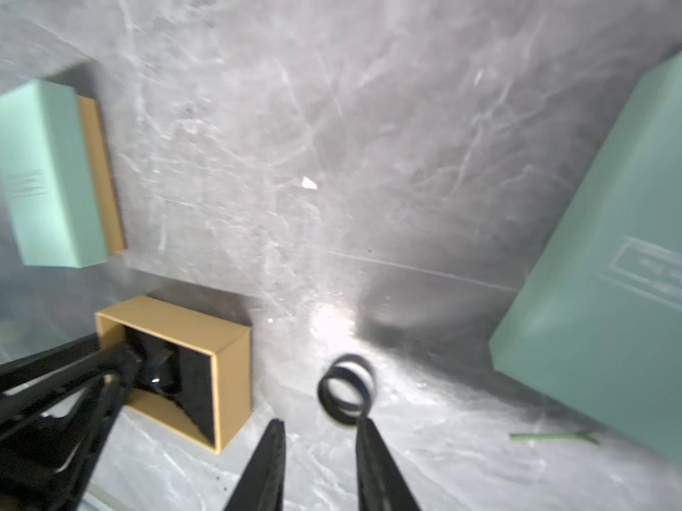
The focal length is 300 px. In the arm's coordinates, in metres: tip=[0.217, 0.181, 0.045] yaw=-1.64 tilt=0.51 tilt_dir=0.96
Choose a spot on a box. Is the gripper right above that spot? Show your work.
Box: pixel (230, 374)
Where the gripper would land: (350, 376)
Gap right in the image ≈ -0.050 m
Gap up in the image ≈ -0.004 m
Image right, in the arm's axes = (cos(yaw), sin(yaw)) = (cos(-1.64), sin(-1.64)) = (-0.069, -0.998)
Image up, in the arm's axes = (-sin(yaw), cos(yaw)) = (0.998, -0.069)
Move = gap right × image right + gap up × image up = -0.050 × (-0.069, -0.998) + (-0.004) × (0.998, -0.069) = (-0.001, 0.050) m
Target = tip + move = (0.217, 0.181) + (-0.001, 0.050) = (0.216, 0.231) m
Length of the move = √((-0.001)² + 0.050²) = 0.050 m
Lined up (within 0.02 m)? 0.050 ≥ 0.02, so no
